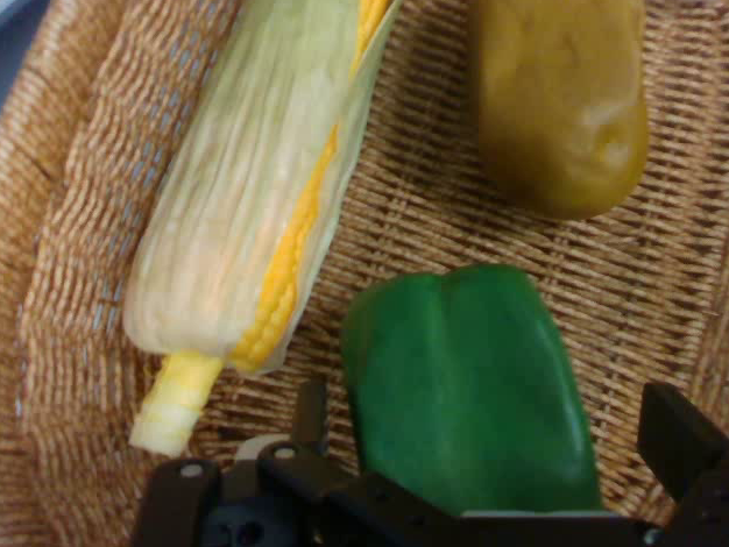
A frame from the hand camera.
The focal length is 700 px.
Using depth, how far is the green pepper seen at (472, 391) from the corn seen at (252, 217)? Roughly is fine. 0.08 m
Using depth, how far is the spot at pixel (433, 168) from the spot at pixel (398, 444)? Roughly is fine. 0.11 m
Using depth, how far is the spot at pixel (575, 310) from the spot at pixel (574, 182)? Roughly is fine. 0.05 m
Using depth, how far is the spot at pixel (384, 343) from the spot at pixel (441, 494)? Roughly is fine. 0.04 m
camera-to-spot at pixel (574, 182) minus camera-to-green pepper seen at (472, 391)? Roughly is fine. 0.03 m
